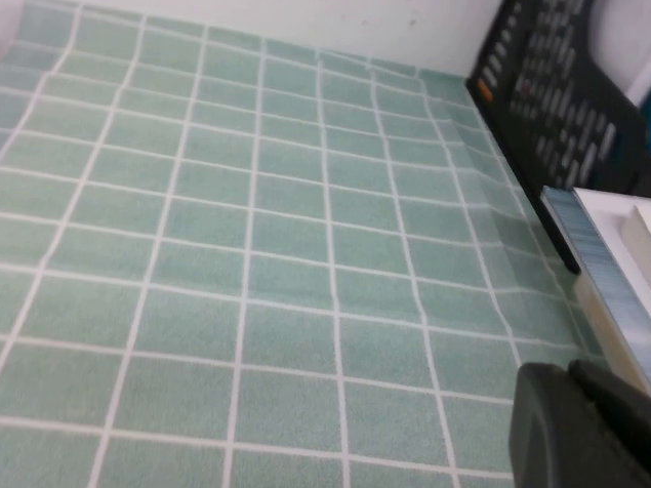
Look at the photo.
Q1. camera distance: the holder at column 561, row 89 less than point column 12, row 273? Return a boolean.
A1. false

Q2. I need to know: is point column 172, row 112 over 40 in from the camera? Return a boolean.
A2. false

Q3. If you measured from the camera, would point column 344, row 434 or point column 391, row 159 be closer?
A3. point column 344, row 434

Q4. How far does point column 545, row 331 lie from the point of view of this shot?
A4. approx. 14 in

